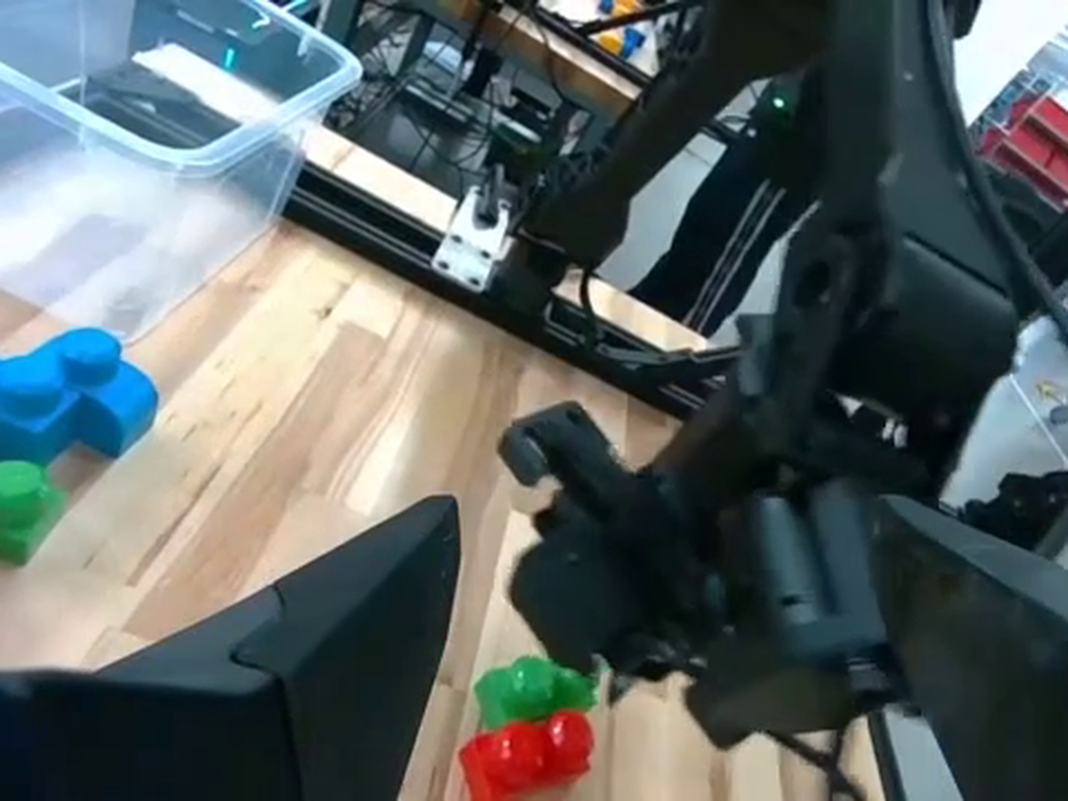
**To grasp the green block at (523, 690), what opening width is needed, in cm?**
3.2

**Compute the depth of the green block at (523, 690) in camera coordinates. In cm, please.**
38.3

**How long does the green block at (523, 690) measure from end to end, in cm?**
6.1

